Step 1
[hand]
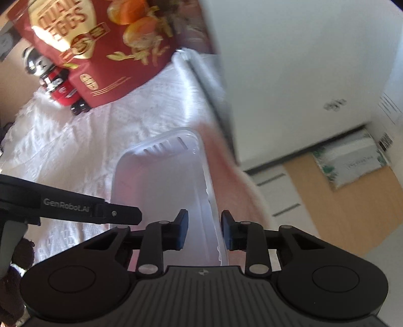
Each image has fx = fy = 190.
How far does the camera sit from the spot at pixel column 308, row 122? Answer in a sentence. The spot at pixel column 308, row 122 is at a depth of 14.7 cm.
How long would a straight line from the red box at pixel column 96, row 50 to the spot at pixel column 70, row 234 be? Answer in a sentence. The red box at pixel column 96, row 50 and the spot at pixel column 70, row 234 sit about 31.5 cm from each other.
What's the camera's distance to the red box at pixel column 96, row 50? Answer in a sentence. The camera depth at the red box at pixel column 96, row 50 is 25.0 cm.
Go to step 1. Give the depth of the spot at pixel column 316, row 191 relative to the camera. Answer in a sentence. The photo places the spot at pixel column 316, row 191 at a depth of 18.3 cm.
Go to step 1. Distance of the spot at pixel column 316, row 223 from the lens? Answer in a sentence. From where the picture was taken, the spot at pixel column 316, row 223 is about 16.6 cm away.
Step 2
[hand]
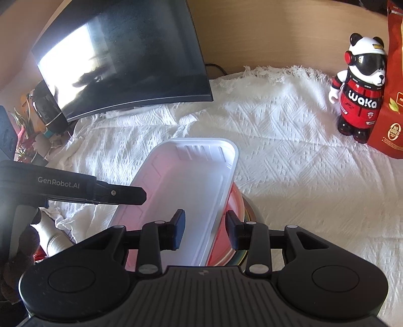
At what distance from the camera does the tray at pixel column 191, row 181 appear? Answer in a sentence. The depth of the tray at pixel column 191, row 181 is 19.7 cm.
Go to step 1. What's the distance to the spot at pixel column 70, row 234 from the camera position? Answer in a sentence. The estimated depth of the spot at pixel column 70, row 234 from the camera is 21.7 cm.
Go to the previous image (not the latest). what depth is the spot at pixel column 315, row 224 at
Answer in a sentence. The distance between the lens and the spot at pixel column 315, row 224 is 16.6 cm.
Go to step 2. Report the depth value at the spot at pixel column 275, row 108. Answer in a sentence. From where the picture was taken, the spot at pixel column 275, row 108 is about 40.2 cm away.
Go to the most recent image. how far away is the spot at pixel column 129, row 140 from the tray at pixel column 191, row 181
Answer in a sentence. Measured point to point, the tray at pixel column 191, row 181 and the spot at pixel column 129, row 140 are 33.9 cm apart.
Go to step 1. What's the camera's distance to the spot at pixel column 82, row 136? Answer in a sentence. The depth of the spot at pixel column 82, row 136 is 32.7 cm.
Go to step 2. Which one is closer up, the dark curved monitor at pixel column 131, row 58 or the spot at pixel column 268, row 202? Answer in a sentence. Depth-wise, of the dark curved monitor at pixel column 131, row 58 and the spot at pixel column 268, row 202, the nearer is the spot at pixel column 268, row 202.
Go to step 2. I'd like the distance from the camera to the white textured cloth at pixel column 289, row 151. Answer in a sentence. The z-distance from the camera to the white textured cloth at pixel column 289, row 151 is 36.7 cm.
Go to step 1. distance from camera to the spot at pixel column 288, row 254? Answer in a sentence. The estimated depth of the spot at pixel column 288, row 254 from the camera is 6.7 cm.
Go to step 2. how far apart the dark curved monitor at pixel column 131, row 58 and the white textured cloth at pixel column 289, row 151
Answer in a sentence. The white textured cloth at pixel column 289, row 151 lies at a distance from the dark curved monitor at pixel column 131, row 58 of about 43.2 cm.
